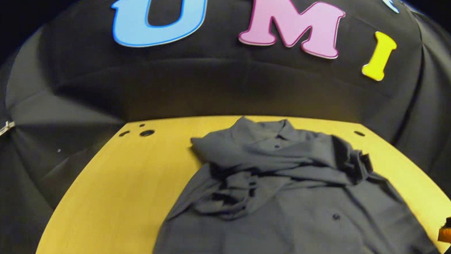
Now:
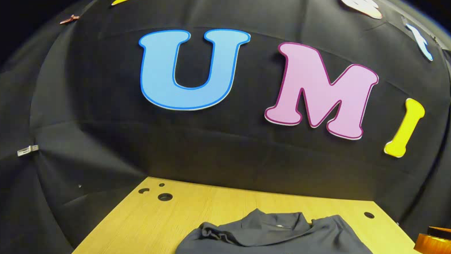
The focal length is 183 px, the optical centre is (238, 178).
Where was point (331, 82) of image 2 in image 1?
[299, 13]
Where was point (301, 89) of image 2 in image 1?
[271, 17]
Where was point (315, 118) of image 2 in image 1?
[288, 39]
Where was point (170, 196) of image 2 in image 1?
[152, 131]
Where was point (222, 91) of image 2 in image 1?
[195, 23]
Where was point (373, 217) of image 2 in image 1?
[364, 135]
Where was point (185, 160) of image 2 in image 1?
[163, 94]
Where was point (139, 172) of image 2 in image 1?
[117, 120]
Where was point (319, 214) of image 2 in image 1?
[307, 127]
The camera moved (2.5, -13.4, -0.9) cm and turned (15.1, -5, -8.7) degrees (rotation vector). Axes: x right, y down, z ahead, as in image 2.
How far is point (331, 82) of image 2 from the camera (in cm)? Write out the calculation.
In image 1: (299, 13)
Lens distortion: too large to triangulate
Estimated depth ≈ 43.3 cm
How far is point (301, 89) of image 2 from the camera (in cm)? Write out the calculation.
In image 1: (271, 17)
Lens distortion: too large to triangulate
Estimated depth ≈ 45.4 cm
